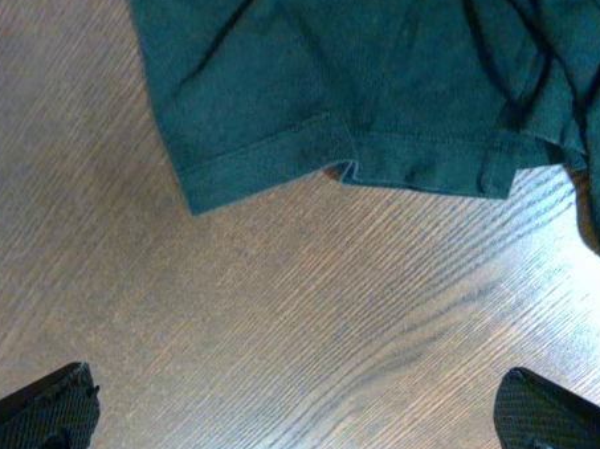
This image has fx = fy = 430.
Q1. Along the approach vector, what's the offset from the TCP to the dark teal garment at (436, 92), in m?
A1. 0.133 meters

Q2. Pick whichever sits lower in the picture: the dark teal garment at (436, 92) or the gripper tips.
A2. the gripper tips

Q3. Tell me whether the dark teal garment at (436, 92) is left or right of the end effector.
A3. right

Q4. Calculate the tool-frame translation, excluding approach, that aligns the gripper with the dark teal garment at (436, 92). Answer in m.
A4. right by 0.064 meters, then up by 0.047 meters

